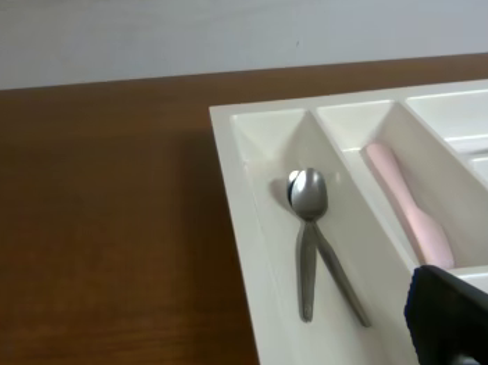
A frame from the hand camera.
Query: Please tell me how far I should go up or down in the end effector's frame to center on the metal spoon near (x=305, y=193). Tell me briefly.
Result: It's 128 mm down.
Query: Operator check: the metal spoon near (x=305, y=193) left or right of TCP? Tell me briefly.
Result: Right!
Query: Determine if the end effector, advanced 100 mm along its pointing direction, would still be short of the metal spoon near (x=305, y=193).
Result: yes
